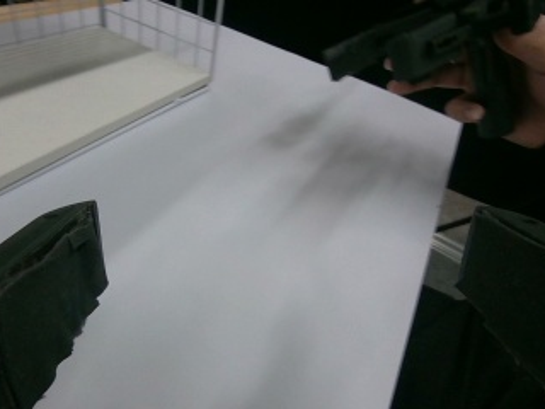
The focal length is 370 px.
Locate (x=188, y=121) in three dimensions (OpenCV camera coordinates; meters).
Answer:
(-0.076, -0.075, 0.328)

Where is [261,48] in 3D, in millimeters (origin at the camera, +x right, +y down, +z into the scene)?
(-16, -211, 498)

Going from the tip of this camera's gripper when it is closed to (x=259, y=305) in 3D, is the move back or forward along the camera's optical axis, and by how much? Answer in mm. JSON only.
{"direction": "forward", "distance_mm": 94}

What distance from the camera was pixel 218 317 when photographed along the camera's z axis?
19.5 centimetres

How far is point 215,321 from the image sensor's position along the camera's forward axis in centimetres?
19.3

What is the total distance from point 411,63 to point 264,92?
22.2 centimetres

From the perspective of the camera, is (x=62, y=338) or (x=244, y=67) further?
(x=244, y=67)

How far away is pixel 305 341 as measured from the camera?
0.649ft

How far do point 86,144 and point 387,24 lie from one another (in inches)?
9.42

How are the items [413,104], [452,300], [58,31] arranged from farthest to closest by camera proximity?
[413,104]
[58,31]
[452,300]

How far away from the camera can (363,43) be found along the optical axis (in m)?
0.278

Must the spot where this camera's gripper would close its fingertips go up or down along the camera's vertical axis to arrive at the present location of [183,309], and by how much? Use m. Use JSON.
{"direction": "down", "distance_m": 0.049}

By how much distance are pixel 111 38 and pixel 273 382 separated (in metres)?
0.382

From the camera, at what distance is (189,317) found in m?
0.191

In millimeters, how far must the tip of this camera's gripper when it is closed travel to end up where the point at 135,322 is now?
112

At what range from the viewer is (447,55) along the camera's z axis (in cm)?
21.3

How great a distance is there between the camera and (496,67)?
259 millimetres

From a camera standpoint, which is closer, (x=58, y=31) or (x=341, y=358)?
(x=341, y=358)

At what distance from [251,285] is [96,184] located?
12.7cm

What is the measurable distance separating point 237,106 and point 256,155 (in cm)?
8.2

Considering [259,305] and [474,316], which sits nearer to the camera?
[259,305]

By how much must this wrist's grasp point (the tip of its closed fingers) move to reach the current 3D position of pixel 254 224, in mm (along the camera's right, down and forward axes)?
(-15, 7, 141)

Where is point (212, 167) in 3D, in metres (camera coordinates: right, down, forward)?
(-0.048, -0.029, 0.287)

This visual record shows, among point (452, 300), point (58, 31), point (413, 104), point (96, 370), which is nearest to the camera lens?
point (96, 370)

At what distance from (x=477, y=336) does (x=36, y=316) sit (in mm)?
305

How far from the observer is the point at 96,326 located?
0.175 metres

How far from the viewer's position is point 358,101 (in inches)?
17.35
